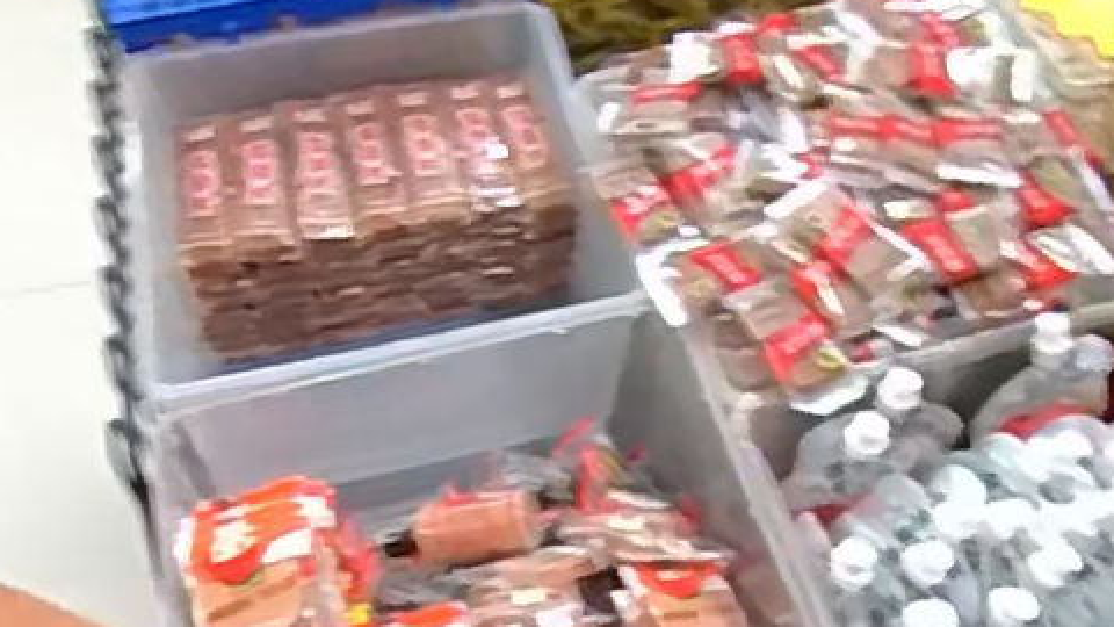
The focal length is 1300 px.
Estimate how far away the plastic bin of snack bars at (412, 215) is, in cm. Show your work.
Opposite edges: (144, 222), (582, 145)
Physical size ≈ 29.2 cm
Size in the image = √((582 - 144)² + (222 - 145)²) = 445 px
Distance = focal length × physical size / size in the image = 1300 × 29.2 / 445 = 85.3 cm
